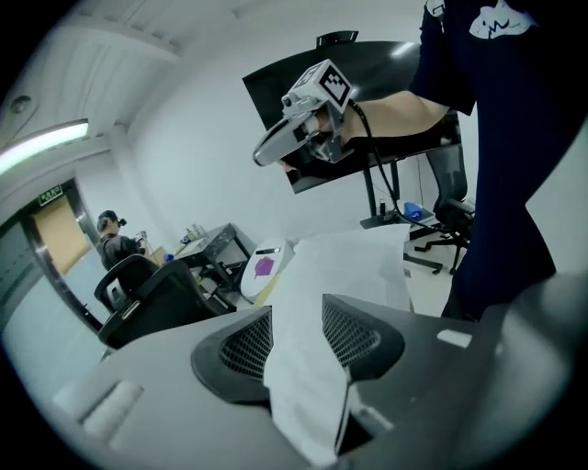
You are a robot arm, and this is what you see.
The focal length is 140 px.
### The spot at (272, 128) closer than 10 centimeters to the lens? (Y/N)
N

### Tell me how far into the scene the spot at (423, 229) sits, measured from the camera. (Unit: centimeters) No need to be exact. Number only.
122

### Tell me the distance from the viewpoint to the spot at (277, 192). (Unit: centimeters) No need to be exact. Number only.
122

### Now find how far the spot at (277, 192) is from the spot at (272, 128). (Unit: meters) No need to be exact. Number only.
1.04

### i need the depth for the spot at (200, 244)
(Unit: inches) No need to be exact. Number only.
48

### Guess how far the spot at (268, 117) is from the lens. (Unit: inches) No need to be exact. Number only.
22

